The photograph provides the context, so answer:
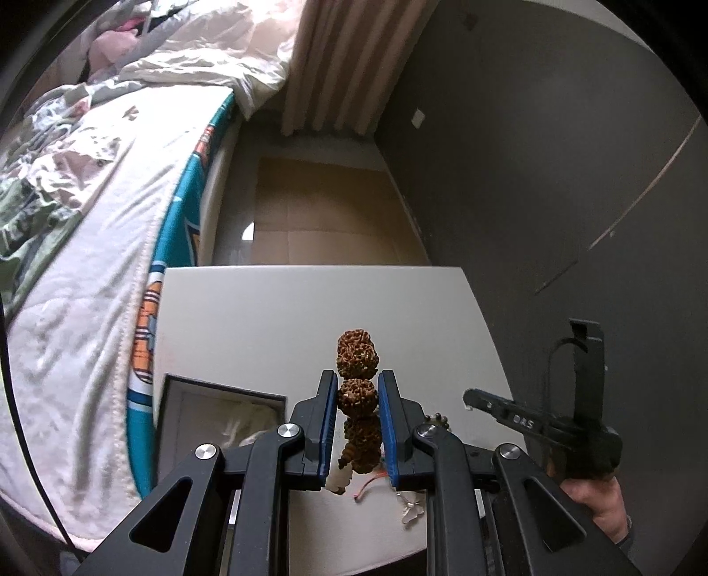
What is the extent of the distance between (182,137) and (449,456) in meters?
0.660

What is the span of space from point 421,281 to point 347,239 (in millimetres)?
679

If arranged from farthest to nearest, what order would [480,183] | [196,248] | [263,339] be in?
1. [480,183]
2. [196,248]
3. [263,339]

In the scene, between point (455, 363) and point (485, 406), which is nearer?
point (485, 406)

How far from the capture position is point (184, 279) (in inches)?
10.83

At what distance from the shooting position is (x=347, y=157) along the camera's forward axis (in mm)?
1334

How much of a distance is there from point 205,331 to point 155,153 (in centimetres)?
41.4

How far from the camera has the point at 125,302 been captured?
231mm

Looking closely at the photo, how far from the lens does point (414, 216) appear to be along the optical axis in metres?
1.190

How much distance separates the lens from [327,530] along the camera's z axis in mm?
195

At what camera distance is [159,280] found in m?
0.271

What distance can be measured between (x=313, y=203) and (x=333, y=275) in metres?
0.830

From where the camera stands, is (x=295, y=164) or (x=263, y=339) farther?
(x=295, y=164)

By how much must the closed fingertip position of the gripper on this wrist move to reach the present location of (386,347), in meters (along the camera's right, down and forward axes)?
(0.036, 0.012, 0.188)

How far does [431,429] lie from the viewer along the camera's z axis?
7.9 cm

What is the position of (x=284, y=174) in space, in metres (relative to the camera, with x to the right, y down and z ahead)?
(-0.322, -0.606, 1.108)

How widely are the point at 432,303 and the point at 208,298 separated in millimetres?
290

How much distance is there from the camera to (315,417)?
0.282ft

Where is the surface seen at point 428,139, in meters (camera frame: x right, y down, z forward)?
(0.331, -0.761, 1.031)

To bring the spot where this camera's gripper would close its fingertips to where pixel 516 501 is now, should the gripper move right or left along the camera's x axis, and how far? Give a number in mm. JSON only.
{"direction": "right", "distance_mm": 39}

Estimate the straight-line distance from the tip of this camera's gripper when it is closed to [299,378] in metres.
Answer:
0.154

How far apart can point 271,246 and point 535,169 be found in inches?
34.82

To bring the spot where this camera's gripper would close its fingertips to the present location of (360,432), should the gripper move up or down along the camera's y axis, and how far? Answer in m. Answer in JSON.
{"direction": "down", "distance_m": 0.021}

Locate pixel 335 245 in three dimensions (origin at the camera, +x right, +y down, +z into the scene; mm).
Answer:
(-74, -228, 980)

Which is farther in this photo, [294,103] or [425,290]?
[294,103]

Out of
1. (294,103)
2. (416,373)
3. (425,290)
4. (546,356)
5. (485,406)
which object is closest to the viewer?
(485,406)

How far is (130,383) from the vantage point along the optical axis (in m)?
0.202
